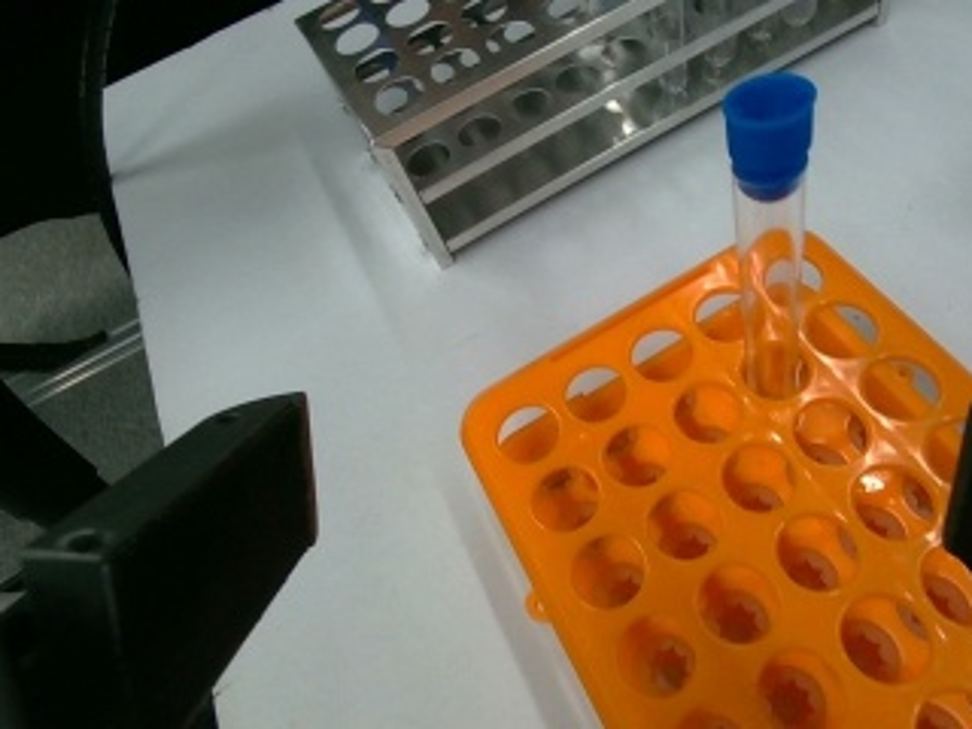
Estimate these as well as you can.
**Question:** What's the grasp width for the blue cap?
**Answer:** 1.5 centimetres

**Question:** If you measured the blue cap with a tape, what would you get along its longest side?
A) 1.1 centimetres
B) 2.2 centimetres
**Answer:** B

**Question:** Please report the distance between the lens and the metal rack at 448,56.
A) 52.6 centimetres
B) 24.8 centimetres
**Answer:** B

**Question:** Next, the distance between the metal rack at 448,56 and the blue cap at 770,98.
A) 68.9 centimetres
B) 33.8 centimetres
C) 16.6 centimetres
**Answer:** C

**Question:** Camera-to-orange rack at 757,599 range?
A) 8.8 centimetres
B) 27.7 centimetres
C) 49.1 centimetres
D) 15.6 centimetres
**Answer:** D

